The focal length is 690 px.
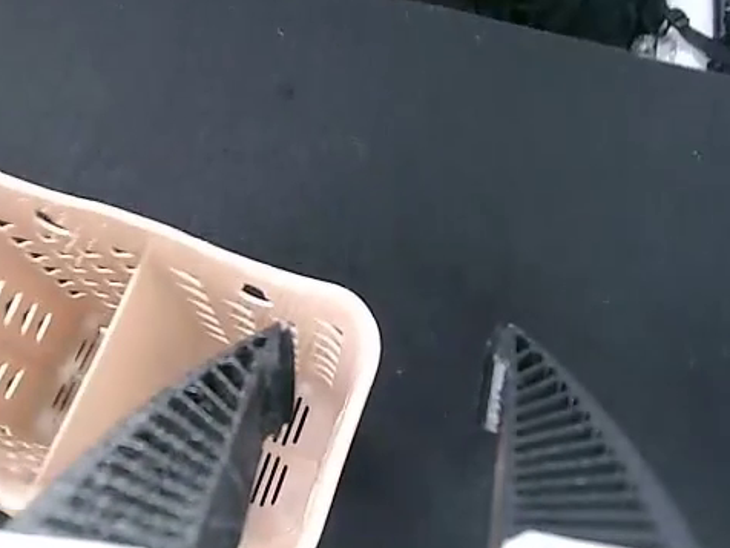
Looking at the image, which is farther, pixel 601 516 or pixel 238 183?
pixel 238 183

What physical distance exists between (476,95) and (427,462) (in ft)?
0.617

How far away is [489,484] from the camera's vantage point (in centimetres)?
32.0

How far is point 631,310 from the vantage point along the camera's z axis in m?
0.344

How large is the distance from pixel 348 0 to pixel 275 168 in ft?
0.354

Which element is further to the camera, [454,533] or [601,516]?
[454,533]

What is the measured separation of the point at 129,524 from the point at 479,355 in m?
0.263

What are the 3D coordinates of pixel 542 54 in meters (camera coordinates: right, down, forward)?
(0.096, -0.119, 0.376)

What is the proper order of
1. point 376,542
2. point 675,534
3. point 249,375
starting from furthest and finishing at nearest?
point 376,542 > point 249,375 > point 675,534

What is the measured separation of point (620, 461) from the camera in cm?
9.5

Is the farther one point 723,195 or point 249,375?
point 723,195

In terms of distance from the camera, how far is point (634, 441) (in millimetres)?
328

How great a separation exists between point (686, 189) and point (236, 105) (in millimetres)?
235

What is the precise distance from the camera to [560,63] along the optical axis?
37.6cm

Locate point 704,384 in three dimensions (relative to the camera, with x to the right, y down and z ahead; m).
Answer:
(0.158, 0.051, 0.337)

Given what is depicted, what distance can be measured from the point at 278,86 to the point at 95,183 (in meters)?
0.107

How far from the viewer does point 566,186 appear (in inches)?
14.11

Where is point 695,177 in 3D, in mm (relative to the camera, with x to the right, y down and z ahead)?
(169, -50, 363)

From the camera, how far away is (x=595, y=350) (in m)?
0.338

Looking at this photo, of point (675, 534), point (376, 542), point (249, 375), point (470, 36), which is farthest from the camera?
point (470, 36)

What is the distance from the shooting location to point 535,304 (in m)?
0.342

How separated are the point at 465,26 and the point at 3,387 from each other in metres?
0.289

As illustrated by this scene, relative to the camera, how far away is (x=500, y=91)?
370mm
